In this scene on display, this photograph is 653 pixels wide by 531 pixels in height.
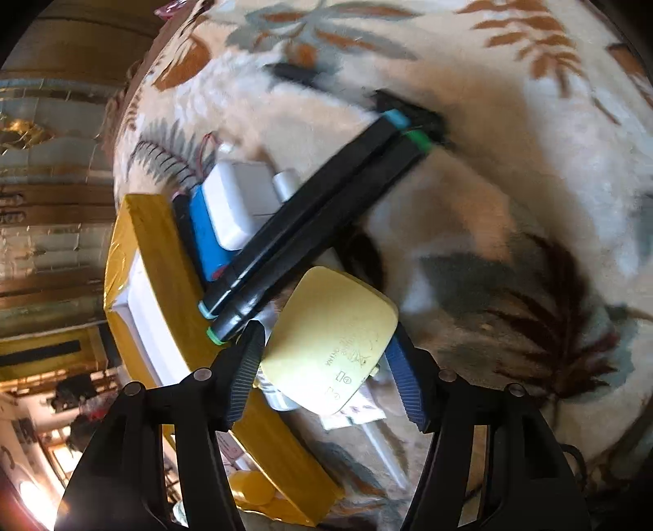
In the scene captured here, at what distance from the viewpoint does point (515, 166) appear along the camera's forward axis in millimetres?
82

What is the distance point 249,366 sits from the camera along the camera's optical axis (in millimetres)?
89

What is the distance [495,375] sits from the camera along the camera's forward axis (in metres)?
0.093

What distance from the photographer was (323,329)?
95 mm

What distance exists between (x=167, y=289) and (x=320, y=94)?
0.512 ft

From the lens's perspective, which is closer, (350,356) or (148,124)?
(350,356)

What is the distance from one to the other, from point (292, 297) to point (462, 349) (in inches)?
3.26

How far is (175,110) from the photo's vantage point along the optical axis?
184 millimetres

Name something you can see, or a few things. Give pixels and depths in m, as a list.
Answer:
- yellow case (331,347): 0.095 m
- blue pack (204,241): 0.157 m
- leaf-patterned blanket (510,196): 0.085 m
- white adapter (237,204): 0.117 m

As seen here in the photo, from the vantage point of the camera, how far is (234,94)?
0.146 m

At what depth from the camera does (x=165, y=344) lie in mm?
234

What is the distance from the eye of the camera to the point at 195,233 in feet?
0.550

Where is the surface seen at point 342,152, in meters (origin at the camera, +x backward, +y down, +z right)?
(-0.105, -0.051, 0.008)

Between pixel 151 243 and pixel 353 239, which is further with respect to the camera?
pixel 151 243

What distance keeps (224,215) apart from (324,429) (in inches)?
5.97

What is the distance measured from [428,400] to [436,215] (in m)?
0.076

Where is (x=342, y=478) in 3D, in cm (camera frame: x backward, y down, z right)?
(-14.3, 16.1, 1.4)

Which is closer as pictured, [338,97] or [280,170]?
[338,97]
